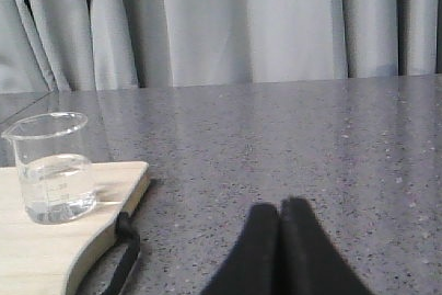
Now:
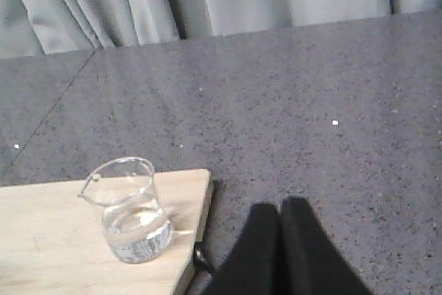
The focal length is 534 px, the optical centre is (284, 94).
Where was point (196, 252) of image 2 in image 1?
[121, 221]
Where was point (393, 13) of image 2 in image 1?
[349, 77]
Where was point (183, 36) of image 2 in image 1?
[142, 86]
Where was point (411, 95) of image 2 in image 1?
[362, 127]
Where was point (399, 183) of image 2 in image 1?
[344, 182]
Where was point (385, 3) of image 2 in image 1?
[342, 68]
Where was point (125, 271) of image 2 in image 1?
[37, 229]
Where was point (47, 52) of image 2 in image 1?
[0, 91]
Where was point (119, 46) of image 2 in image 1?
[75, 90]
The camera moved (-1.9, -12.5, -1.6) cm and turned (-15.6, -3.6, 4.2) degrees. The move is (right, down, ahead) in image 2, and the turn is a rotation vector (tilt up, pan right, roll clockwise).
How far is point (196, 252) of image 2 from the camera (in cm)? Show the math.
Same point in image 1: (121, 221)
Lens distortion: small
Without the rotation = (121, 221) rotated by (15.6, 3.6, -4.2) degrees = (165, 82)
Parallax in y = 82 - 252 = -170 px
Pixels from centre = 82 - 94 = -12 px
Depth = (focal length * move down - pixels from centre * move ahead) / parallax = (534 * (-12.5) - (-12) * (-1.6)) / (-170) = (-6675 - 19.2) / (-170) = -6694.2 / (-170) = 39.4 cm
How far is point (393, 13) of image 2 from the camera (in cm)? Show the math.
Same point in image 1: (349, 77)
Lens distortion: small
Without the rotation = (349, 77) rotated by (15.6, 3.6, -4.2) degrees = (381, -81)
Parallax in y = -81 - 13 = -94 px
Pixels from centre = -81 - 94 = -175 px
Depth = (focal length * move down - pixels from centre * move ahead) / parallax = (534 * (-12.5) - (-175) * (-1.6)) / (-94) = (-6675 - 280) / (-94) = -6955 / (-94) = 74.0 cm
